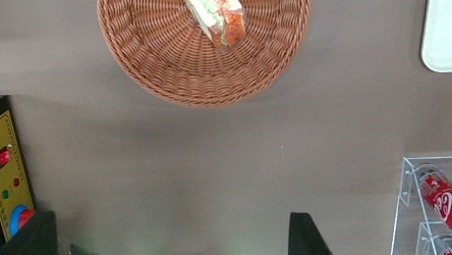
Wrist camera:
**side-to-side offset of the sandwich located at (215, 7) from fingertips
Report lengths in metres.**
About 0.026 metres to the right.

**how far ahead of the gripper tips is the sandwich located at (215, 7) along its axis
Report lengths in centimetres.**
Around 32.6 centimetres to go.

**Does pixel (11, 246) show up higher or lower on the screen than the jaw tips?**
Pixel (11, 246) is lower in the frame.

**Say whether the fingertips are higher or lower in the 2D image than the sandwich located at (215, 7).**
In the 2D image, the fingertips appear lower than the sandwich located at (215, 7).

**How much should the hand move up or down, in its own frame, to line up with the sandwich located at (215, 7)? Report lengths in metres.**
Go 0.100 metres up.

